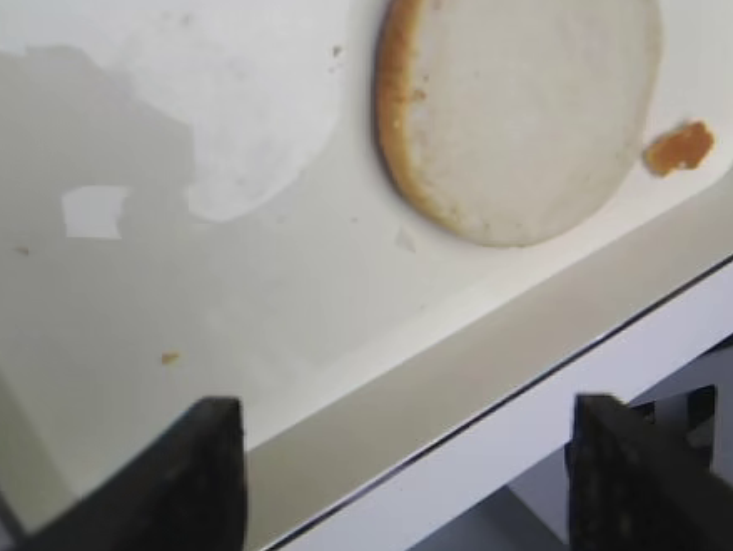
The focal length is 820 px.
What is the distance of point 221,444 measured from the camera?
0.347 feet

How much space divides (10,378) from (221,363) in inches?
1.78

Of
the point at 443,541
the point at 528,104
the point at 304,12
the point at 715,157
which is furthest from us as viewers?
the point at 443,541

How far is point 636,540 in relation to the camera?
3.62 inches

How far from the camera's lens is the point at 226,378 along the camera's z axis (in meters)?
0.199

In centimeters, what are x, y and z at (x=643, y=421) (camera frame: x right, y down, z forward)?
(3.6, 1.9, 10.5)

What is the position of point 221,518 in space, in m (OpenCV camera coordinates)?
(-0.019, 0.031, 0.107)

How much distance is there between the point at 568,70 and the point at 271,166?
0.078m

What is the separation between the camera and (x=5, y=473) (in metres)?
0.168

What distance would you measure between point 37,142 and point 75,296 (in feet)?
0.108

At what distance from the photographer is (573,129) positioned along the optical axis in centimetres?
20.9

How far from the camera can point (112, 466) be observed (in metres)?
0.192

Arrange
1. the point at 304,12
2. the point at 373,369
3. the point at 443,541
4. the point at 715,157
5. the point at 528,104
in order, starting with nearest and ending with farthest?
the point at 304,12
the point at 528,104
the point at 373,369
the point at 715,157
the point at 443,541

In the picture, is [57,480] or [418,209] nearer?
[57,480]

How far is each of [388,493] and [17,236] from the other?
0.438 feet

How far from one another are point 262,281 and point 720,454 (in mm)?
366

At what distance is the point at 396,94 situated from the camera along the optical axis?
182mm

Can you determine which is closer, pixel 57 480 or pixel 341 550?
pixel 57 480

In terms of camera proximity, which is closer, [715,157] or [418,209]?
[418,209]

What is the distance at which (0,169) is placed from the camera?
15.7 cm

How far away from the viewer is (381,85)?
7.34 inches

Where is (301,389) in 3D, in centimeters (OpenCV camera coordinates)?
(-1.7, 3.0, 21.2)
